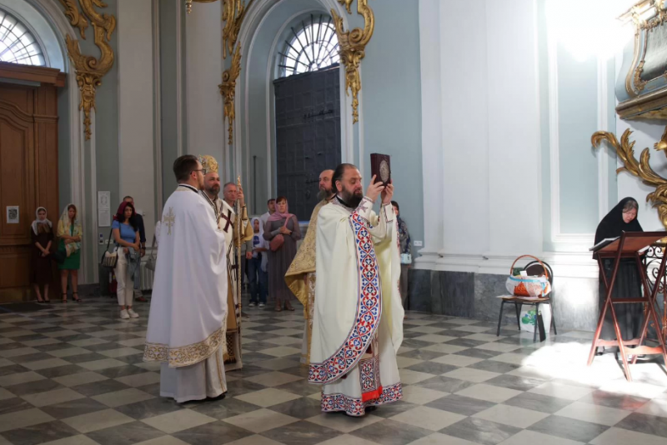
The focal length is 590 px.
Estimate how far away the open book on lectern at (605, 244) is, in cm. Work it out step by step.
Edge pixels: (592, 251), (618, 236)
Physical span ≈ 26.0 cm
Span in pixels = sqrt((618 - 592)^2 + (251 - 236)^2) = 30 px
Depth = focal length * physical span / span in pixels = 590 * 26.0 / 30 = 511.3 cm
